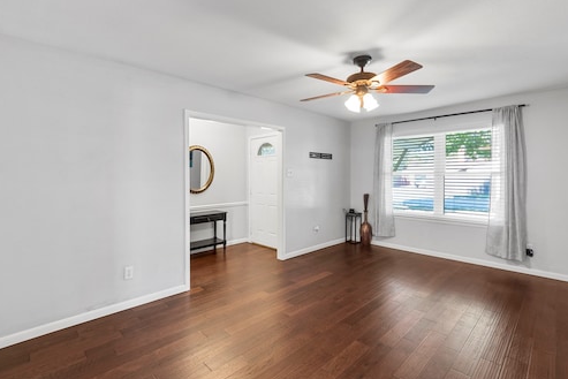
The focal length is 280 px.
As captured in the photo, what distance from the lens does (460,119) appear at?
443 centimetres

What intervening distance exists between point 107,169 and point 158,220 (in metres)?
0.77

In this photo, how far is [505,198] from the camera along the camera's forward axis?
4.02 metres

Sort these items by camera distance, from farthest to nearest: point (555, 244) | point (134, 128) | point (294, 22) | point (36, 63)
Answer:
point (555, 244)
point (134, 128)
point (36, 63)
point (294, 22)

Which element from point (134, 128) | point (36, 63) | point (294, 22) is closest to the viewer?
point (294, 22)

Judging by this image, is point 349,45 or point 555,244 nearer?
point 349,45

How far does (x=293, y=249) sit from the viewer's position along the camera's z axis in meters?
4.89

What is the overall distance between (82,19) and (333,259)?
14.1 ft

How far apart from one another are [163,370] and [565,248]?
4.90 metres

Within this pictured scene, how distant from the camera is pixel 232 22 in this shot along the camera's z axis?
2.03 m

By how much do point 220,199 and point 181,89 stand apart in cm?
273

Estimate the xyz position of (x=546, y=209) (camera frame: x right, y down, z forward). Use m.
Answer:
(3.62, 0.25, 3.80)

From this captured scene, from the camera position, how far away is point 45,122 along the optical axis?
2490mm

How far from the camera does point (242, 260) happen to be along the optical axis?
4713mm

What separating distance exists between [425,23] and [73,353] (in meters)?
3.75

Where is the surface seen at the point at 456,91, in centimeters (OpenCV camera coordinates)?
(238, -136, 370)

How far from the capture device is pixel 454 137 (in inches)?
179

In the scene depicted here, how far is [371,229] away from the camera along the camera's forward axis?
5.63m

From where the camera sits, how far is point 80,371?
213 centimetres

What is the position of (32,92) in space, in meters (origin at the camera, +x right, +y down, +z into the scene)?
(-2.19, -0.86, 2.42)

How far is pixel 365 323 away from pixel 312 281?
1094 millimetres

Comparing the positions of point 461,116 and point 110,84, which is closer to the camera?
point 110,84
